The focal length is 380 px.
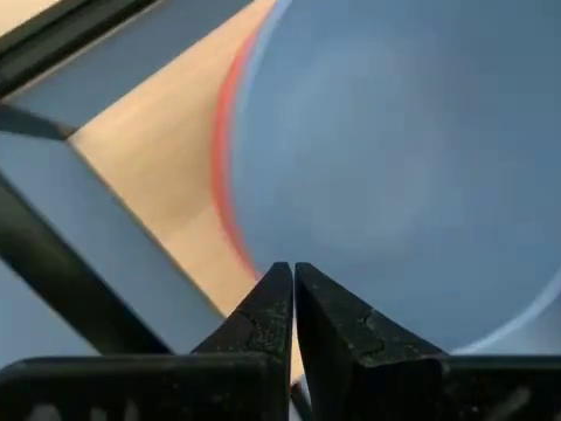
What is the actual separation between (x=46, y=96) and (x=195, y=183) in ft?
0.338

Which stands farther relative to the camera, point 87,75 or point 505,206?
point 87,75

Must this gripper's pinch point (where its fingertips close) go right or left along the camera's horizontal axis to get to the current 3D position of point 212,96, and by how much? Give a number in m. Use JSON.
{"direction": "left", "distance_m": 0.041}

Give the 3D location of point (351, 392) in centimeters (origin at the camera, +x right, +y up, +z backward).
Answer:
(1.1, -2.9, -6.2)

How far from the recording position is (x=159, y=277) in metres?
0.236

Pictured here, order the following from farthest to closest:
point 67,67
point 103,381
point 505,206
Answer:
point 67,67 → point 505,206 → point 103,381

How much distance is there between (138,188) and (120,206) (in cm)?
2.0

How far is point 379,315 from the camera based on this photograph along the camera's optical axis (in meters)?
0.074

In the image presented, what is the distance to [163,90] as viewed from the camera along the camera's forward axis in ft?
0.643

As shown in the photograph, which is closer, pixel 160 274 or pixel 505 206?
pixel 505 206

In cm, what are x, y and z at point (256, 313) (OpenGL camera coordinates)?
(-0.5, -2.0, -7.3)

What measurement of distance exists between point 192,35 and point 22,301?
0.643 feet

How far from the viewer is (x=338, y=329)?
68mm

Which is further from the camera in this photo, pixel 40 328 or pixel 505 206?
pixel 40 328

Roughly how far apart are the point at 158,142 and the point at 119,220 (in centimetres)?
5.5

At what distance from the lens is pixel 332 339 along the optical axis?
7.1cm

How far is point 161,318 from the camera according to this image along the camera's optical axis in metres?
0.241

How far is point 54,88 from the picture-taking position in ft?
0.696

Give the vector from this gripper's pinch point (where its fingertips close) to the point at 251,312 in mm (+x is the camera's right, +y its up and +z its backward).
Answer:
(-9, 0, 37)

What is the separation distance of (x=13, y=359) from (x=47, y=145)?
5.33 inches

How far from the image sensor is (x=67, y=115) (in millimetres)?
216

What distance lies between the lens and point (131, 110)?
0.628ft

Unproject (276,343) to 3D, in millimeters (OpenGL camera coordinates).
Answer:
(-1, -22, -62)

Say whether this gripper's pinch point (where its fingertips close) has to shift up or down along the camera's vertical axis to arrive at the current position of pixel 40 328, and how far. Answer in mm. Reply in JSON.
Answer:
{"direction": "down", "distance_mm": 54}

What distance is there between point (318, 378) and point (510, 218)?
0.434 ft

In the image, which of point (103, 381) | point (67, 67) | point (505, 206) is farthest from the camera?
point (67, 67)

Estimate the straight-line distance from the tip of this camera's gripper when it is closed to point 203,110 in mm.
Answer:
129
